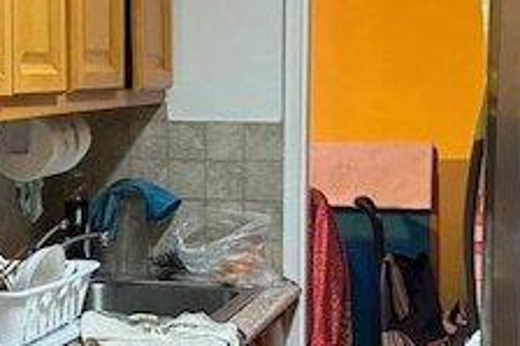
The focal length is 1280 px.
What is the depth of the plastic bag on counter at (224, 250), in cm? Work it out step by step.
Opposite edges: (159, 242), (276, 253)
True span ≈ 31.3 cm
Span in the image = √((276 - 159)² + (253 - 242)²) = 118 px
Distance = focal length · true span / span in the image = 1280 · 31.3 / 118 = 339.5 cm
